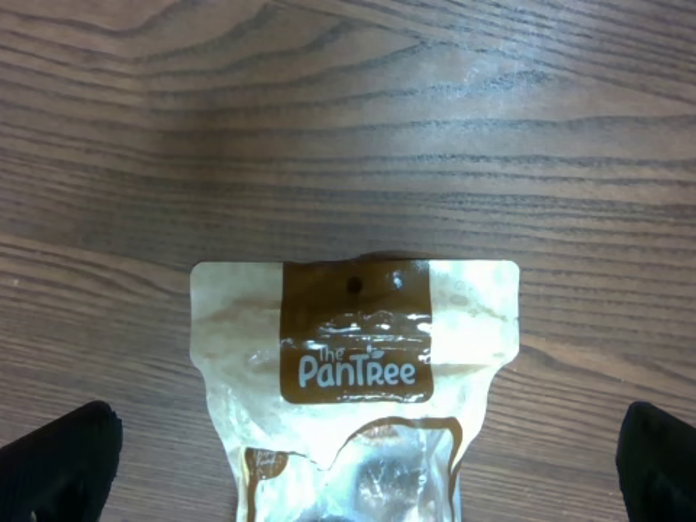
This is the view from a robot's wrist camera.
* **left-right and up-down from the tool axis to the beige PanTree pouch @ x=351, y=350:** 3 mm to the left, 57 mm down.
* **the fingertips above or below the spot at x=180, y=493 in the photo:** Above.
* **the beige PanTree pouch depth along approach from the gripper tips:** 103 mm.
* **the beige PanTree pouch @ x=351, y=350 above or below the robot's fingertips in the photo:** Above.
